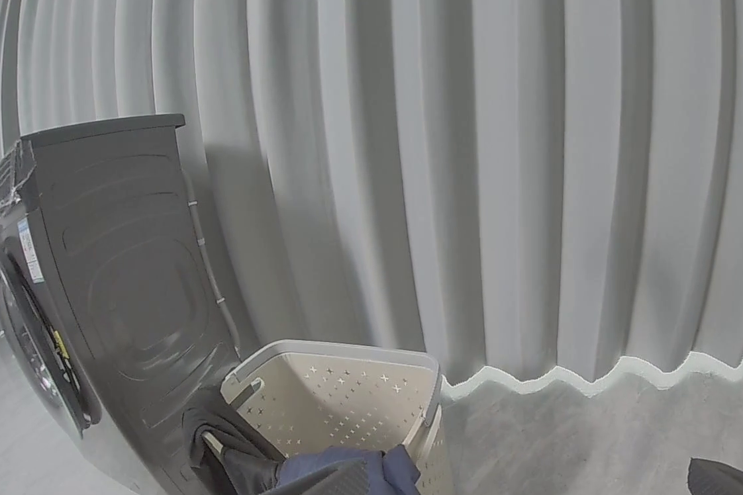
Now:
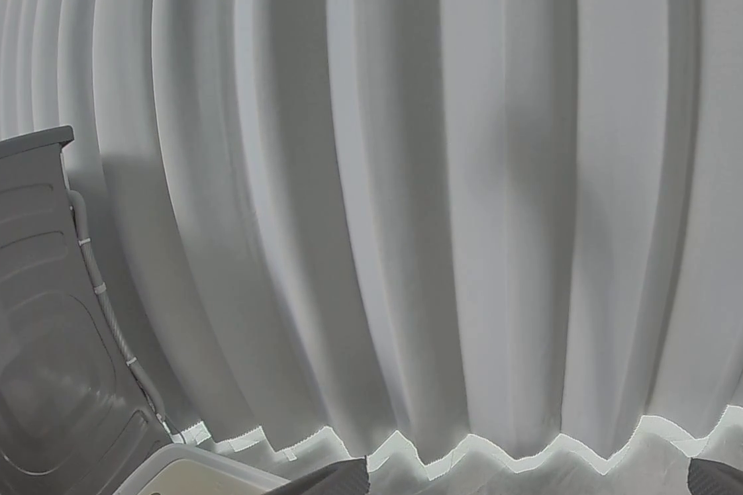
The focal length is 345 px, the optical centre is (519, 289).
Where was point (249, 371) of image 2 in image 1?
[318, 312]
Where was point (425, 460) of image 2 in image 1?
[452, 383]
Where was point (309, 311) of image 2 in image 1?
[377, 259]
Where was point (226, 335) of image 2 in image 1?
[303, 282]
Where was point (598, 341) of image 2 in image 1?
[582, 283]
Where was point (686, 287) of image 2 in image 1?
[646, 247]
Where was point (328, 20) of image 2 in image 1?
[396, 56]
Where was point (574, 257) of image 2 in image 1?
[564, 223]
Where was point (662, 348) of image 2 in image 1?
[632, 295]
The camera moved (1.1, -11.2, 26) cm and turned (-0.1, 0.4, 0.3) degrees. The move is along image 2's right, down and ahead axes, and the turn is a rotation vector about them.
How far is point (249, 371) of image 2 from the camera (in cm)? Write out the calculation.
In image 1: (318, 312)
Lens distortion: too large to triangulate
Depth by eye ≈ 60.9 cm
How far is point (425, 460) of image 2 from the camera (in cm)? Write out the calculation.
In image 1: (452, 383)
Lens distortion: too large to triangulate
Depth by eye ≈ 71.3 cm
